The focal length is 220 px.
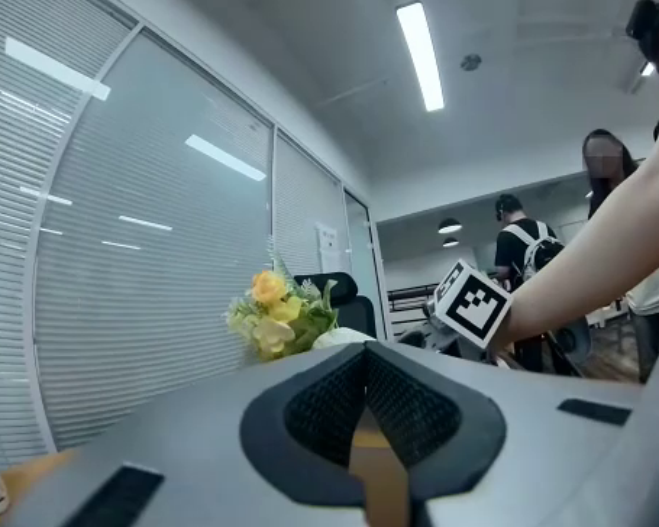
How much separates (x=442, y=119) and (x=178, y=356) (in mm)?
3979

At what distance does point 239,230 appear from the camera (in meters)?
1.116

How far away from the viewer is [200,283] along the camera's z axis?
89.6 centimetres

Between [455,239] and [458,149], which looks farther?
[455,239]

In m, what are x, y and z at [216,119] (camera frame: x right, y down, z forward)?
(-0.665, -0.780, 1.011)

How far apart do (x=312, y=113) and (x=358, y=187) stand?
117.8cm

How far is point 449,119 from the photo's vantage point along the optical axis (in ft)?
8.622

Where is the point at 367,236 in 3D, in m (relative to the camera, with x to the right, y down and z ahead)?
(0.517, -0.366, 2.944)

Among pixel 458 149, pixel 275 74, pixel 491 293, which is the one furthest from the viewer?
pixel 458 149

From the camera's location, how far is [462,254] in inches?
170.90

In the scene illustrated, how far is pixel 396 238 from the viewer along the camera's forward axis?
4866 mm

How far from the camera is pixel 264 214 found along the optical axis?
4.206ft

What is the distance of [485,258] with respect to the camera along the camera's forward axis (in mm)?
4244

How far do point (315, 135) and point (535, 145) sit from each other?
10.408 feet

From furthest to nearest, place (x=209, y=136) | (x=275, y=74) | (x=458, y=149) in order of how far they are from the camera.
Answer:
1. (x=458, y=149)
2. (x=275, y=74)
3. (x=209, y=136)

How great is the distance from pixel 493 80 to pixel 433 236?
3335 mm

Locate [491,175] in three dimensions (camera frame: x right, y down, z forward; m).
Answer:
(2.278, -1.191, 2.385)

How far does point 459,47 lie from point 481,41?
0.959ft

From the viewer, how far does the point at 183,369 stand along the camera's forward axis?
759 mm

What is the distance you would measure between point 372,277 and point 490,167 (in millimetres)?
2336

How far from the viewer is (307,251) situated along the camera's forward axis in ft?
5.305

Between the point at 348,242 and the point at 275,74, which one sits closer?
the point at 275,74

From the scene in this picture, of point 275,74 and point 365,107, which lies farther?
point 365,107
